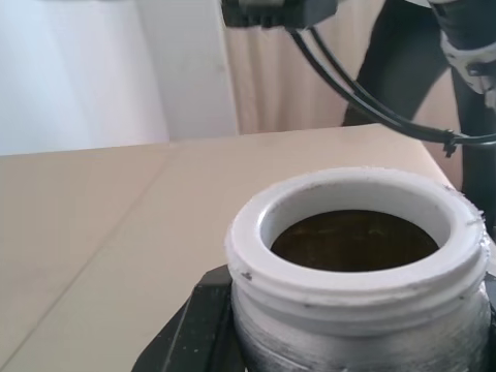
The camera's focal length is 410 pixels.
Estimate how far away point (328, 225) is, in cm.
8.2
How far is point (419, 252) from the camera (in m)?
0.077
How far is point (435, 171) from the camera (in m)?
0.565
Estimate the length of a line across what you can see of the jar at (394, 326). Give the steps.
Physical size ~ 4.2 cm
Endpoints: (236, 328), (487, 326)
Size in pixels = sqrt((487 - 236)**2 + (328 - 326)**2) = 251 px
